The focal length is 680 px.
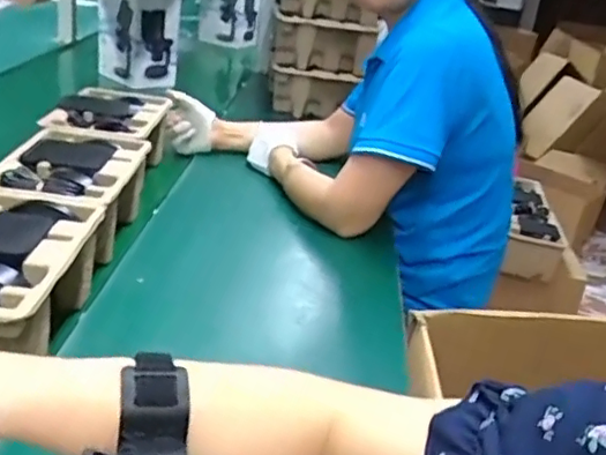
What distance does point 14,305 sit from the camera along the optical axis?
554 millimetres

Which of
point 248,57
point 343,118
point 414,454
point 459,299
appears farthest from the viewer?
point 248,57

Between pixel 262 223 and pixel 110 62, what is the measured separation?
0.89 metres

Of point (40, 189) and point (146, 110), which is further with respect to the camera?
point (146, 110)

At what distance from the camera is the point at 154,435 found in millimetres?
354

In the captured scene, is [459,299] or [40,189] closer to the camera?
[40,189]

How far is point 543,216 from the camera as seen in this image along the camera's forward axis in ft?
5.31

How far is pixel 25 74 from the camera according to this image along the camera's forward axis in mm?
1945

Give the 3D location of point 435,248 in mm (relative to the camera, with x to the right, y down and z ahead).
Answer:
(200, 32, 1019)

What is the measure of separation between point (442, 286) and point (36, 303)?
2.123 feet

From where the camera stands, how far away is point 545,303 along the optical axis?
1.59 metres

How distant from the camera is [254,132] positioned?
1238 mm

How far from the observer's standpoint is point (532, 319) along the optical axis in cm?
75.6

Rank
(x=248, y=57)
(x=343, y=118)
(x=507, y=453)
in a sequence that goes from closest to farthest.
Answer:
1. (x=507, y=453)
2. (x=343, y=118)
3. (x=248, y=57)

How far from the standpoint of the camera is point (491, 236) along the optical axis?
3.379 ft

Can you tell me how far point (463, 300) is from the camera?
3.476 feet

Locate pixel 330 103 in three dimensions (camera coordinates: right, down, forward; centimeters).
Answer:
(6.6, -29.4, 160.5)

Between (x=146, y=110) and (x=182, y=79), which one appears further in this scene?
(x=182, y=79)

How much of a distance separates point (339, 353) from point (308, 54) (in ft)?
3.02

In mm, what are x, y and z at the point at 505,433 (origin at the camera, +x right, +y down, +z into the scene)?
(86, 88, 287)

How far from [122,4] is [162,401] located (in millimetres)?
1469

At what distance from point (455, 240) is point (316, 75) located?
25.63 inches

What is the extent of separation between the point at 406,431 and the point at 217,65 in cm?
212.0
